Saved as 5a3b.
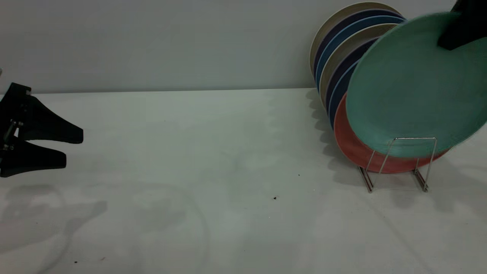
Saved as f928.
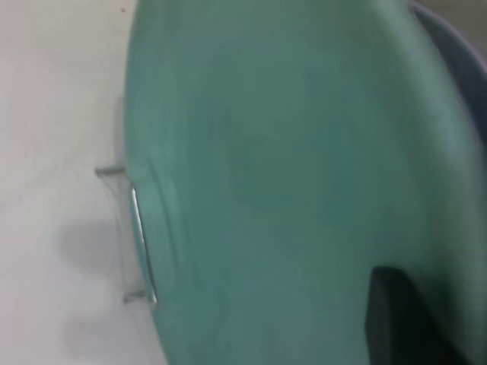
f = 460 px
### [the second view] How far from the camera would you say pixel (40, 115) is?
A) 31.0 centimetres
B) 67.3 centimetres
A)

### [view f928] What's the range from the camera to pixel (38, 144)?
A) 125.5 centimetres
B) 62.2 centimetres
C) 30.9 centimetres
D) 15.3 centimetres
C)

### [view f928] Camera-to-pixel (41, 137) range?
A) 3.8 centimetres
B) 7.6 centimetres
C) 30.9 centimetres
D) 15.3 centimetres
C)

